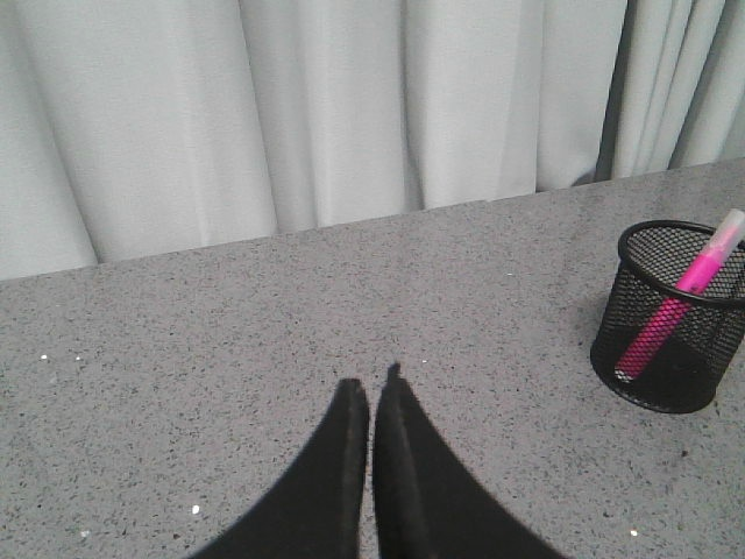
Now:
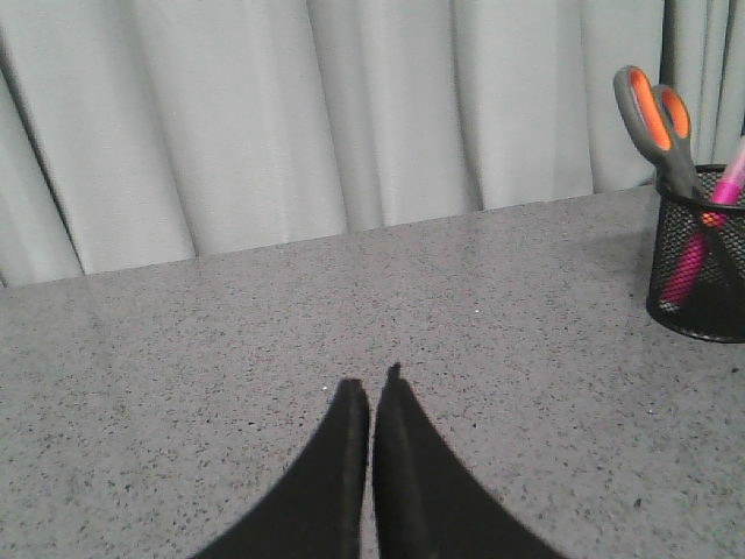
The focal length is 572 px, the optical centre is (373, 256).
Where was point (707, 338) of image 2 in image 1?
[656, 408]
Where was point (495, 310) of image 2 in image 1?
[443, 360]
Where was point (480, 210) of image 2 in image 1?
[420, 209]
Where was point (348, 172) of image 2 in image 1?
[278, 167]
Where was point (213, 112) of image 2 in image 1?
[113, 97]
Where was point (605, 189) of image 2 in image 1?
[547, 185]
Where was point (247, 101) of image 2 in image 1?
[156, 88]
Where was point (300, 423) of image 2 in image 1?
hidden
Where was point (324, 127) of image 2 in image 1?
[252, 121]
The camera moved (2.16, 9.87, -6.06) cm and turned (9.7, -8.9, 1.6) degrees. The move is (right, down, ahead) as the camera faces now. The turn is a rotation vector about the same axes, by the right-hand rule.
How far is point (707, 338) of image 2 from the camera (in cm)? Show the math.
In image 1: (656, 408)
Lens distortion: small
Without the rotation = (656, 408) rotated by (-9.7, 8.9, -1.6) degrees = (808, 529)
Parallax in y = 529 - 338 = 191 px
Pixels from centre = 529 - 256 = 273 px
Depth = (focal length × move down - pixels from centre × move ahead) / parallax = (572 × 9.87 - 273 × (-6.06)) / 191 = (5645.64 - (-1654.38)) / 191 = 7300.02 / 191 = 38.2 cm
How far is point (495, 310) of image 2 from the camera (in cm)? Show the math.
In image 1: (443, 360)
Lens distortion: small
Without the rotation = (443, 360) rotated by (-9.7, 8.9, -1.6) degrees = (546, 466)
Parallax in y = 466 - 310 = 156 px
Pixels from centre = 466 - 256 = 210 px
Depth = (focal length × move down - pixels from centre × move ahead) / parallax = (572 × 9.87 - 210 × (-6.06)) / 156 = (5645.64 - (-1272.6)) / 156 = 6918.24 / 156 = 44.3 cm
